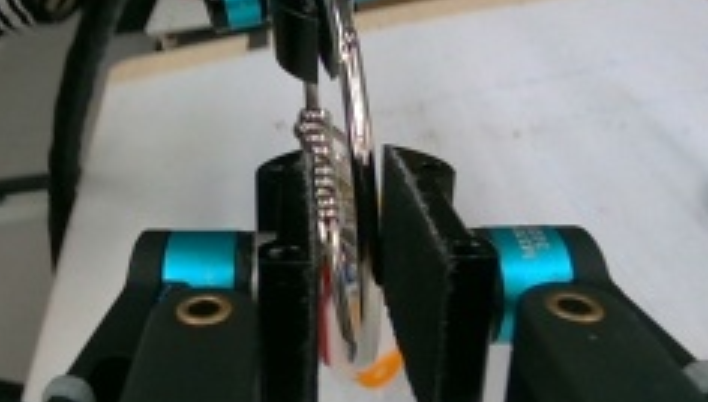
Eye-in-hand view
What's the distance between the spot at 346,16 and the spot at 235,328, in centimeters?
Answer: 10.8 centimeters
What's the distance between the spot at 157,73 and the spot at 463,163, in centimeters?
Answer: 30.7 centimeters
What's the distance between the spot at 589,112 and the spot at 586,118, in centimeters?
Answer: 0.7 centimeters
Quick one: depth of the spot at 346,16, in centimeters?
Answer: 15.5 centimeters
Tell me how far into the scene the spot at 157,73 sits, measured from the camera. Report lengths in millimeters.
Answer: 576 millimeters
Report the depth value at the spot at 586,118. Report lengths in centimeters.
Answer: 44.6 centimeters
